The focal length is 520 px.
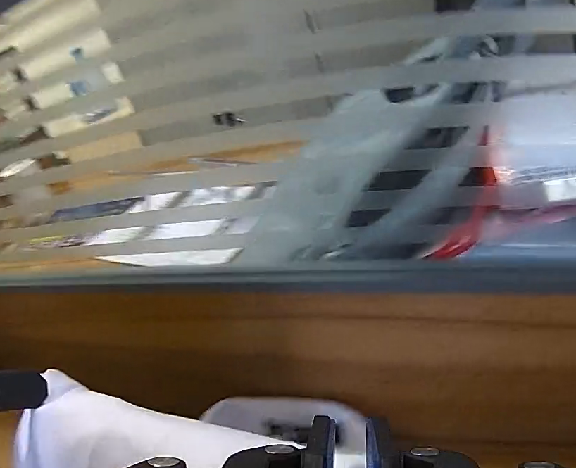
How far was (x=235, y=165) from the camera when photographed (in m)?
0.284

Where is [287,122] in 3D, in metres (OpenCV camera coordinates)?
(-0.001, -0.056, 0.260)

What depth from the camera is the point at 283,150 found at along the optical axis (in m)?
0.269

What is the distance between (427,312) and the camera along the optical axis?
0.270m

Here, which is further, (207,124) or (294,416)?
(294,416)

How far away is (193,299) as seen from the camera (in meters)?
0.328

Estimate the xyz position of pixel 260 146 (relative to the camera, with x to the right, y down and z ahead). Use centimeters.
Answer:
(-1.5, -4.5, 27.2)

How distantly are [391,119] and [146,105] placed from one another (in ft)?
0.445

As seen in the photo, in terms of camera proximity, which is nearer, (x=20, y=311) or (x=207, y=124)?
(x=207, y=124)

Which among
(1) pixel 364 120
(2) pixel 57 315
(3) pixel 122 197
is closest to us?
(1) pixel 364 120

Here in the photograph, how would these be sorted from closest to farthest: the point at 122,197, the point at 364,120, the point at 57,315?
the point at 364,120
the point at 122,197
the point at 57,315

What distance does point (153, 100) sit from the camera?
11.01 inches

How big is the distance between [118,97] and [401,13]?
0.535 ft

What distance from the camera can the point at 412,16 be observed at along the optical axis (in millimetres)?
212

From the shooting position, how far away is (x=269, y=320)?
12.31 inches

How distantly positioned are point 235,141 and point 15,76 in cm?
16.7

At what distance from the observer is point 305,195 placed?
0.277 m

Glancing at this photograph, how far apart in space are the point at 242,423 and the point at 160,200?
157mm

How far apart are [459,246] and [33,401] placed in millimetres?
217

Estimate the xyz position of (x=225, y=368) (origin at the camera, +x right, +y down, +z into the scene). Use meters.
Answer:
(-0.043, 0.089, 0.346)

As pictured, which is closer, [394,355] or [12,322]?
[394,355]

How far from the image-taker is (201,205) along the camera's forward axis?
30.6cm

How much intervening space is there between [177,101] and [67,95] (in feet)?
0.267
